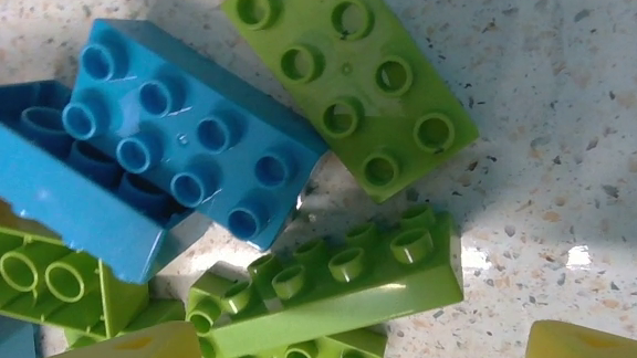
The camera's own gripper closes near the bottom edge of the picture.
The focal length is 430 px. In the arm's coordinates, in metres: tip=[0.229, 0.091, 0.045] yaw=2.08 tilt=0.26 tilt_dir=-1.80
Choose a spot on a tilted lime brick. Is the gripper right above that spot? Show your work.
Tilted lime brick: at (332, 283)
Going straight down, the gripper lands at: (367, 325)
Gap right in the picture ≈ -0.009 m
Gap up in the picture ≈ 0.007 m
Picture right, in the arm's axes = (cos(yaw), sin(yaw)) = (cos(2.08), sin(2.08)) = (-0.487, 0.873)
Picture up, in the arm's axes = (-sin(yaw), cos(yaw)) = (-0.873, -0.487)
Move = gap right × picture right + gap up × picture up = -0.009 × (-0.487, 0.873) + 0.007 × (-0.873, -0.487) = (-0.002, -0.011) m
Goal = tip + move = (0.229, 0.091) + (-0.002, -0.011) = (0.227, 0.080) m
Length of the move = √((-0.002)² + (-0.011)²) = 0.011 m
Lined up (within 0.02 m)? 0.011 < 0.02, so yes
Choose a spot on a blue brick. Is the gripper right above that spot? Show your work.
Blue brick: at (183, 139)
Going straight down, the gripper lands at: (367, 325)
Gap right in the picture ≈ -0.047 m
Gap up in the picture ≈ 0.040 m
Picture right, in the arm's axes = (cos(yaw), sin(yaw)) = (cos(2.08), sin(2.08)) = (-0.487, 0.873)
Picture up, in the arm's axes = (-sin(yaw), cos(yaw)) = (-0.873, -0.487)
Move = gap right × picture right + gap up × picture up = -0.047 × (-0.487, 0.873) + 0.040 × (-0.873, -0.487) = (-0.012, -0.061) m
Goal = tip + move = (0.229, 0.091) + (-0.012, -0.061) = (0.217, 0.030) m
Length of the move = √((-0.012)² + (-0.061)²) = 0.062 m
Lined up (within 0.02 m)? 0.062 ≥ 0.02, so no
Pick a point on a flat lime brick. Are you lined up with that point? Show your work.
Flat lime brick: at (348, 62)
Going straight down, the gripper lands at: (367, 325)
Gap right in the picture ≈ -0.007 m
Gap up in the picture ≈ 0.058 m
Picture right, in the arm's axes = (cos(yaw), sin(yaw)) = (cos(2.08), sin(2.08)) = (-0.487, 0.873)
Picture up, in the arm's axes = (-sin(yaw), cos(yaw)) = (-0.873, -0.487)
Move = gap right × picture right + gap up × picture up = -0.007 × (-0.487, 0.873) + 0.058 × (-0.873, -0.487) = (-0.047, -0.034) m
Goal = tip + move = (0.229, 0.091) + (-0.047, -0.034) = (0.182, 0.057) m
Length of the move = √((-0.047)² + (-0.034)²) = 0.058 m
Lined up (within 0.02 m)? 0.058 ≥ 0.02, so no
